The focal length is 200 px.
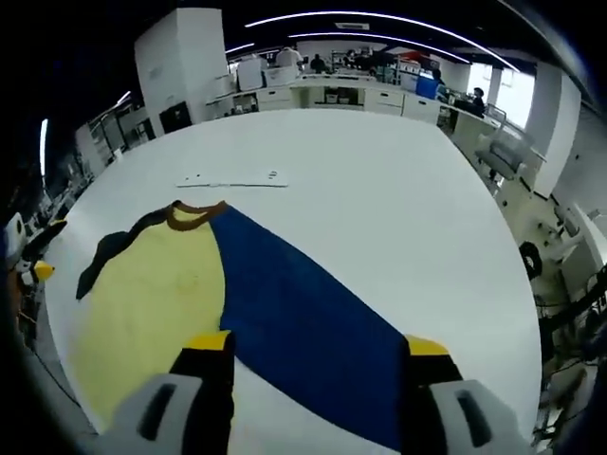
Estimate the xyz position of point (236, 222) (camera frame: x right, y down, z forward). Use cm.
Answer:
(-11.4, -3.2, 28.1)

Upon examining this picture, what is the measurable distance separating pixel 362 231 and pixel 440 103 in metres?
2.178

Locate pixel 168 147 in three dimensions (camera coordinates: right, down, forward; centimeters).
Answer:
(-64.6, -43.2, 64.0)

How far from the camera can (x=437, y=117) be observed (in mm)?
1473

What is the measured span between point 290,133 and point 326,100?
4031mm

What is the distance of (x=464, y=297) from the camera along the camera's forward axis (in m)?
0.192

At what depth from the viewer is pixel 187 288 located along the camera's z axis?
21.3 centimetres

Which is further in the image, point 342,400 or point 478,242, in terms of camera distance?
point 478,242

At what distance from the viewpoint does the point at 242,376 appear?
155 mm

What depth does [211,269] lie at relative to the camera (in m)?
0.230

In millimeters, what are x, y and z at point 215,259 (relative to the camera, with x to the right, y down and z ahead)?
(-128, 20, 240)

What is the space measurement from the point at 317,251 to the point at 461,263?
20.4 cm

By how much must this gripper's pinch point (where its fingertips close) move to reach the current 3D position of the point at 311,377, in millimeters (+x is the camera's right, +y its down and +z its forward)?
(-13, 63, 21)

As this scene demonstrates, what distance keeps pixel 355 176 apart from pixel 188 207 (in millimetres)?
322

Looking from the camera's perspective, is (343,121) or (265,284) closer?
(265,284)

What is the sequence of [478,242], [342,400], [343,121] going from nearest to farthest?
1. [342,400]
2. [478,242]
3. [343,121]

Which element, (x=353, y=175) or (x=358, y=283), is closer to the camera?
(x=358, y=283)

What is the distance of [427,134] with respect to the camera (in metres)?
0.542

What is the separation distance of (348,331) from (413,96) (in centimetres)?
220.3

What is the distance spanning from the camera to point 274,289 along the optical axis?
20.7 cm

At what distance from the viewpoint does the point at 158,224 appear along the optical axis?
29.7cm

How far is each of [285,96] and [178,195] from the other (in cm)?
189.2

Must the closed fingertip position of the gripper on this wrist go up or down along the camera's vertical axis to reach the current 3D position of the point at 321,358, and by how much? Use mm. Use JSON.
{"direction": "down", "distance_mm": 48}

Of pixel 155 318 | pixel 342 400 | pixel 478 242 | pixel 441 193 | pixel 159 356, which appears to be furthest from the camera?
pixel 441 193

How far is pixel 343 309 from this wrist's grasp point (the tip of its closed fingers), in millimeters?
66

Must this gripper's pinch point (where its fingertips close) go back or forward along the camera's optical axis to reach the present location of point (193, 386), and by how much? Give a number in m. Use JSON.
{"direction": "back", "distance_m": 0.076}

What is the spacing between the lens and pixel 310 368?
6.05 inches
